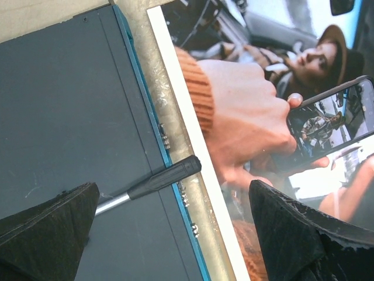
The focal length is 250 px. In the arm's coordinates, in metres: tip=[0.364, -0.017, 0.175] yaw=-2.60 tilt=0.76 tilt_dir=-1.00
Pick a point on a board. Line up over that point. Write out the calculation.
Board: at (40, 117)
Going straight down, the gripper lands at: (181, 159)
Error right in the image ≈ -0.148 m
Error up in the image ≈ 0.043 m
Image right, in the arm's axes = (cos(yaw), sin(yaw)) = (cos(-2.60), sin(-2.60)) = (-0.857, -0.516)
Image up, in the arm's axes = (-sin(yaw), cos(yaw)) = (0.516, -0.857)
Move = error right × image right + error up × image up = -0.148 × (-0.857, -0.516) + 0.043 × (0.516, -0.857) = (0.149, 0.040) m
New position = tip + move = (0.364, -0.017) + (0.149, 0.040) = (0.513, 0.023) m
Distance to move = √(0.149² + 0.040²) = 0.154 m
Lined up to begin with (within 0.02 m)? 0.154 ≥ 0.02, so no
